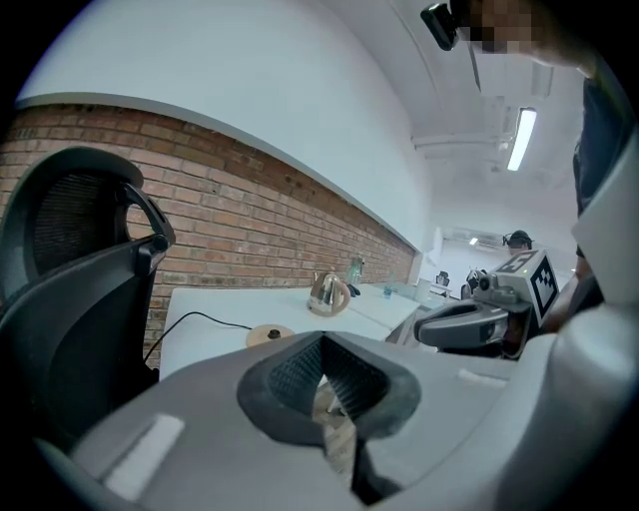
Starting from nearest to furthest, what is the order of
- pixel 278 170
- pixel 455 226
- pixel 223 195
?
1. pixel 223 195
2. pixel 278 170
3. pixel 455 226

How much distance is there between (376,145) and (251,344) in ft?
5.219

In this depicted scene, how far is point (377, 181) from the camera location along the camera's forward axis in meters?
1.212

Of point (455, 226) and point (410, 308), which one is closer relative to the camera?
point (410, 308)

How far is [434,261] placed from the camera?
476.9cm

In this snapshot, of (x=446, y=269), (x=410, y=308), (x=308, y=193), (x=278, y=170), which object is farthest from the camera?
(x=446, y=269)

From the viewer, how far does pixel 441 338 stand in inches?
4.79

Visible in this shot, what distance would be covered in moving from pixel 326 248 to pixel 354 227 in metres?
0.378

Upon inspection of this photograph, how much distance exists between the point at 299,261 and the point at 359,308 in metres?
0.475

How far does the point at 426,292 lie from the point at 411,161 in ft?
6.022

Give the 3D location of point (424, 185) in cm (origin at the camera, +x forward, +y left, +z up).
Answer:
(248.3, -200.5, 138.7)

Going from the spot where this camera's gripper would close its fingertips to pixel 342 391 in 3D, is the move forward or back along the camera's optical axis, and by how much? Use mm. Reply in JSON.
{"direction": "back", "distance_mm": 36}

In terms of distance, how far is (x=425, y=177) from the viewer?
250.4 cm

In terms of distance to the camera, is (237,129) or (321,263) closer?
(237,129)

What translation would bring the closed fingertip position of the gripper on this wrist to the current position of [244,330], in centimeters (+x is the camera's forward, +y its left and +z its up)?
(30.2, 25.6, -18.5)

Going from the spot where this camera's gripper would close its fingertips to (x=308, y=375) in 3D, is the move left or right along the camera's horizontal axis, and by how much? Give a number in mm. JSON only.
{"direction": "left", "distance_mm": 17}

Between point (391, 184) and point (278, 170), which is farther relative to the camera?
point (391, 184)

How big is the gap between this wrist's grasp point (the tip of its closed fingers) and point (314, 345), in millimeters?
23

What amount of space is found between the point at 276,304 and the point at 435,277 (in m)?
6.309

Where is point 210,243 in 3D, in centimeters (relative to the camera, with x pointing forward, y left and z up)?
(58.6, 50.9, 5.5)

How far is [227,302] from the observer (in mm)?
545

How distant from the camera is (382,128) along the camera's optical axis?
114.6cm

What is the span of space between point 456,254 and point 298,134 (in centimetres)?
685.6

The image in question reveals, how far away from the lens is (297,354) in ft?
0.250

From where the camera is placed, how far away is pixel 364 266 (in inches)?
62.47

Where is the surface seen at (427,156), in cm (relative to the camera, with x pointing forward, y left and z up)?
(228.6, -205.5, 195.1)

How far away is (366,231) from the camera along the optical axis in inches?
58.07
